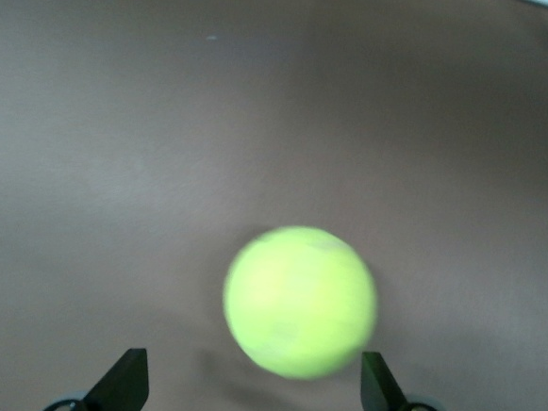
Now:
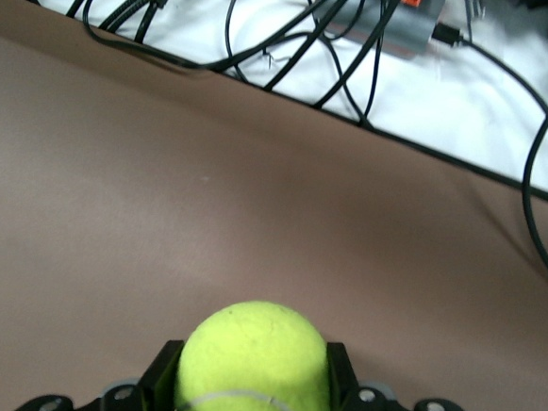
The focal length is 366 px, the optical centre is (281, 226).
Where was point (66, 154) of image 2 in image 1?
[40, 18]
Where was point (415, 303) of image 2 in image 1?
[481, 151]
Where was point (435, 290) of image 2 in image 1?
[504, 135]
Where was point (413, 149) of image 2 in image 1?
out of view
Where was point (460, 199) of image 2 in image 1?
[530, 24]
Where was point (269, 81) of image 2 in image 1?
out of view
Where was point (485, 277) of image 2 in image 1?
out of view
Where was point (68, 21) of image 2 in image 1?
out of view
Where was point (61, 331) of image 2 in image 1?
[65, 222]
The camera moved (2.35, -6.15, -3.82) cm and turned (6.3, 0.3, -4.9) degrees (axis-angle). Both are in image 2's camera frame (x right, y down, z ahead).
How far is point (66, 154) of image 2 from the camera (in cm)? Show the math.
Match in image 1: (40, 18)
Lens distortion: small
With the camera's turn undone = (40, 18) rotated by (-6.3, -0.3, 4.9) degrees = (67, 49)
Shift in y = 49 − 154 = -105 px
Pixels from centre = 49 − 226 = -177 px
Depth = (focal length × move down − pixels from centre × move ahead) / shift = (366 × (-6.15) − (-177) × (-3.82)) / (-105) = (-2250.9 − 676.14) / (-105) = -2927.04 / (-105) = 27.9 cm
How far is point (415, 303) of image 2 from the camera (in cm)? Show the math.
Match in image 1: (481, 151)
Lens distortion: small
With the camera's turn undone = (481, 151) rotated by (-6.3, -0.3, 4.9) degrees = (480, 209)
Shift in y = 209 − 303 = -94 px
Pixels from centre = 209 − 226 = -17 px
Depth = (focal length × move down − pixels from centre × move ahead) / shift = (366 × (-6.15) − (-17) × (-3.82)) / (-94) = (-2250.9 − 64.94) / (-94) = -2315.84 / (-94) = 24.6 cm
